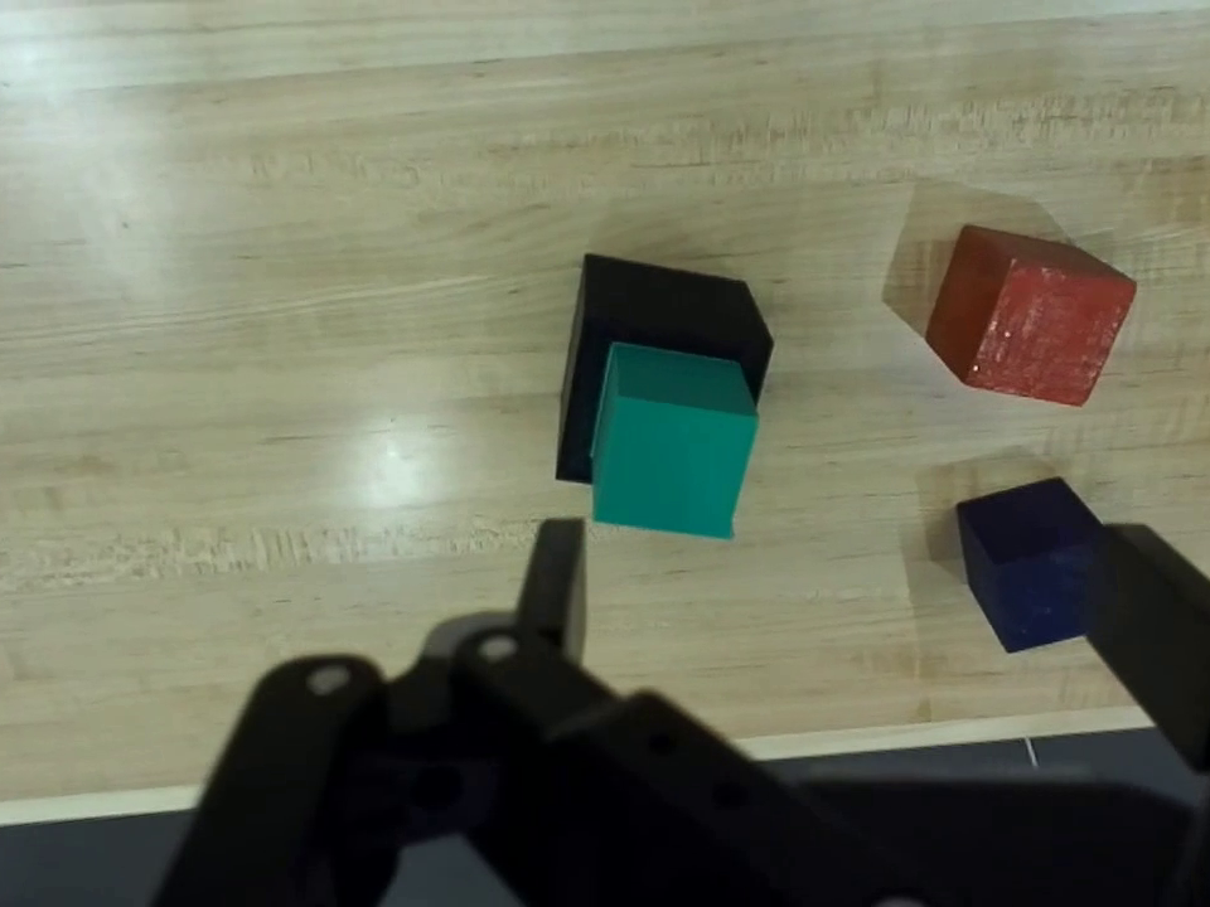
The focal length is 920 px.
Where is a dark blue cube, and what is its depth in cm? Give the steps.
Pixel: (1024, 571)
Edges: (1017, 486), (1056, 641)
Apparent span = √((1056 − 1017)² + (641 − 486)²) = 160 px
Real span ≈ 7.1 cm
Depth = focal length × real span ÷ apparent span = 920 × 7.1 ÷ 160 = 40.8 cm
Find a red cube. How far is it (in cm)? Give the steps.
Pixel: (1053, 330)
Edges: (938, 292), (1113, 342)
Apparent span = √((1113 − 938)² + (342 − 292)²) = 182 px
Real span ≈ 6.8 cm
Depth = focal length × real span ÷ apparent span = 920 × 6.8 ÷ 182 = 34.4 cm
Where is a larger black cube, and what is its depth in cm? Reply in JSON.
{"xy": [671, 295], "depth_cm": 34.1}
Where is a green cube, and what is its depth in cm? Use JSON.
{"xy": [671, 459], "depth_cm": 27.7}
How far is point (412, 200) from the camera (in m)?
0.35
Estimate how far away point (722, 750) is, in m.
0.09
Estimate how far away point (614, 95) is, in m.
0.34
